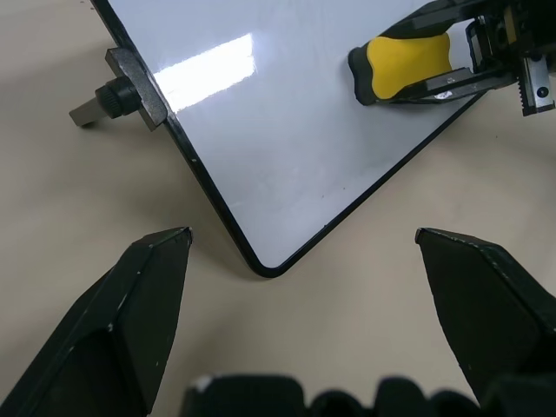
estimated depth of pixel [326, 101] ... 16cm.
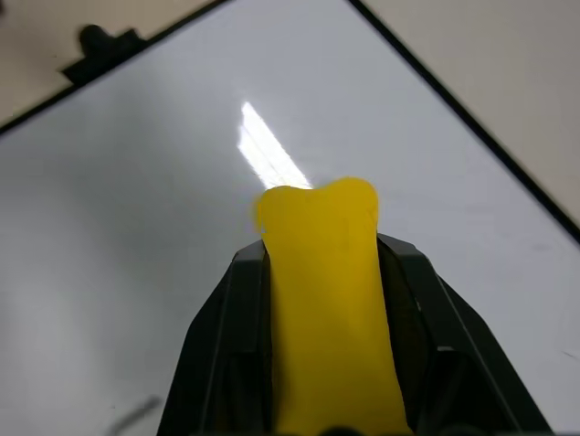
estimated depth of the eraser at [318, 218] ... 9cm.
